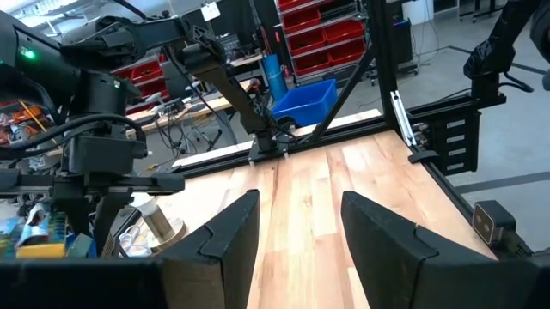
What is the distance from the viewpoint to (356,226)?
0.297 feet

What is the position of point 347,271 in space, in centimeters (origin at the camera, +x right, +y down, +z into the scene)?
(10.4, 17.0, 41.2)

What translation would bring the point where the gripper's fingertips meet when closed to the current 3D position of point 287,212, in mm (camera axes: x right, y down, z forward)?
(11, 96, 473)

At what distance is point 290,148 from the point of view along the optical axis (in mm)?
816

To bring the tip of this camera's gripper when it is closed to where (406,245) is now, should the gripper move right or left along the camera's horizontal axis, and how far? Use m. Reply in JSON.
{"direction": "right", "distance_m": 0.020}

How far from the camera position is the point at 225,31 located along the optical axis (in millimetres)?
4381

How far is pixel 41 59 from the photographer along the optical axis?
0.256 metres

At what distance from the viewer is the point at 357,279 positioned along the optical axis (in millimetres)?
396

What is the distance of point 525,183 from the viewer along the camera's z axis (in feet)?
5.153

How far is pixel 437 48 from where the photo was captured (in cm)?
421.8

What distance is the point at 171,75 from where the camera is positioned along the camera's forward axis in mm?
3574

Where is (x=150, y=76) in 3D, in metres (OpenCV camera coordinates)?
(-1.996, -1.270, 4.366)

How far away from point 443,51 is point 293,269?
483.7 cm

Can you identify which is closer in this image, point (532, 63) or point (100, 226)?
point (100, 226)

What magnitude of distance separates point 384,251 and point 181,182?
0.299 meters

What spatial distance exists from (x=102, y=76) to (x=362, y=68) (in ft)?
1.911

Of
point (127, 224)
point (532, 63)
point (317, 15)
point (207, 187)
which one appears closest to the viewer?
point (127, 224)

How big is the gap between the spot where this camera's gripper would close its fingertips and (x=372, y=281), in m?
0.038

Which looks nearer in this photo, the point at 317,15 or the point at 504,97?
the point at 504,97

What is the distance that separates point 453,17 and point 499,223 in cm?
634.8

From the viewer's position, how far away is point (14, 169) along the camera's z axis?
0.257 m

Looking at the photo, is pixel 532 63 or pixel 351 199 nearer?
pixel 351 199

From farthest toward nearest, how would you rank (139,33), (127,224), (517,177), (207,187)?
1. (517,177)
2. (207,187)
3. (127,224)
4. (139,33)

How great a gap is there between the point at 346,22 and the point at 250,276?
15.005 ft

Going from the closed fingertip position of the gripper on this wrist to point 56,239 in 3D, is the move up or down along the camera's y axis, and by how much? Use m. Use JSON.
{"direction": "down", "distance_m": 0.060}

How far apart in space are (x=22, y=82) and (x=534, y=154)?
240.9 cm

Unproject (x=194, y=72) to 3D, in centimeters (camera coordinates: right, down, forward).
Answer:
(-17.0, -17.4, 57.1)
